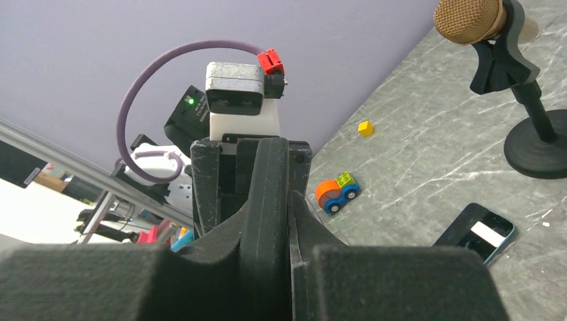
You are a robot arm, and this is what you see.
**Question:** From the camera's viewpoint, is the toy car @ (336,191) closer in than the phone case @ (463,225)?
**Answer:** no

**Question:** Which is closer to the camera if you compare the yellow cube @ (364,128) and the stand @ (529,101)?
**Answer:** the stand

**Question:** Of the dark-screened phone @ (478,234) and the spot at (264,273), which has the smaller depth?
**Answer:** the spot at (264,273)

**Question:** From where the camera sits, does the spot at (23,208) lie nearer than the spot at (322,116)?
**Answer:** no

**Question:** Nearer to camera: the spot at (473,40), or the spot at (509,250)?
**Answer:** the spot at (473,40)

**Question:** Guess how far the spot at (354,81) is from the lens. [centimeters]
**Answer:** 81.3 cm

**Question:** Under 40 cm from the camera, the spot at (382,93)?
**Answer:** no

